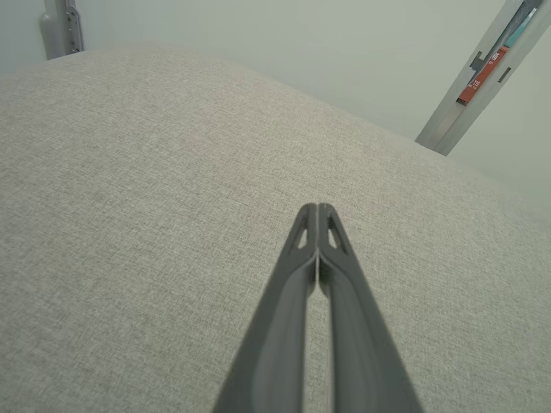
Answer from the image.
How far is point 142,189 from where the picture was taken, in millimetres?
About 212 millimetres

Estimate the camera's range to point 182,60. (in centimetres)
About 38.6 centimetres

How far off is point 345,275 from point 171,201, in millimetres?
About 167 millimetres

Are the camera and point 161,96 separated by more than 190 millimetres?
Yes

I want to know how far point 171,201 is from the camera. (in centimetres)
About 21.0 centimetres

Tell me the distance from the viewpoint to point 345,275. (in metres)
About 0.072 metres

